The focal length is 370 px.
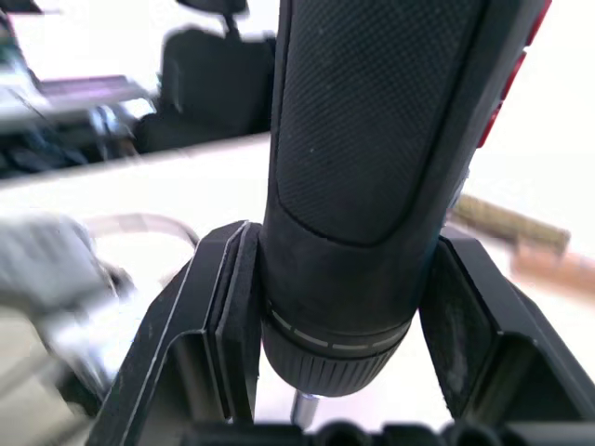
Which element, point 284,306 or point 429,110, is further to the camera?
point 284,306

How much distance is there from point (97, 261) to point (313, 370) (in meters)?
0.18

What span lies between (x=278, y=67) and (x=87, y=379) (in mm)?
200

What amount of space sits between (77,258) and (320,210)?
193mm

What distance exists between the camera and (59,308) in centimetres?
18.7

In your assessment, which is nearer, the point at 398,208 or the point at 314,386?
the point at 398,208

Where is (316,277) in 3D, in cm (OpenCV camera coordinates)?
(0.3, 1.1, 6.7)

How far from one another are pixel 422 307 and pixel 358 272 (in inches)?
1.13

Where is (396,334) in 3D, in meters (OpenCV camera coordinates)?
(0.021, 0.025, 0.079)

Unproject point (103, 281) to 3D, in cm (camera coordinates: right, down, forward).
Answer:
(-11.3, 3.6, 21.0)

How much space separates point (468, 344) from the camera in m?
0.06

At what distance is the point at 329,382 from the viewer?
85 millimetres

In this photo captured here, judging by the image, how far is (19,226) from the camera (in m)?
0.19

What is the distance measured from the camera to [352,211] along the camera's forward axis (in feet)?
0.19

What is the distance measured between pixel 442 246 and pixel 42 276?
7.92 inches

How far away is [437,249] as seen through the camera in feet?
0.25

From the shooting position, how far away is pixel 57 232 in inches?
7.92

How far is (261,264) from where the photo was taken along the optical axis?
0.08 metres

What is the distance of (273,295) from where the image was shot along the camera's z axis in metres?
0.08
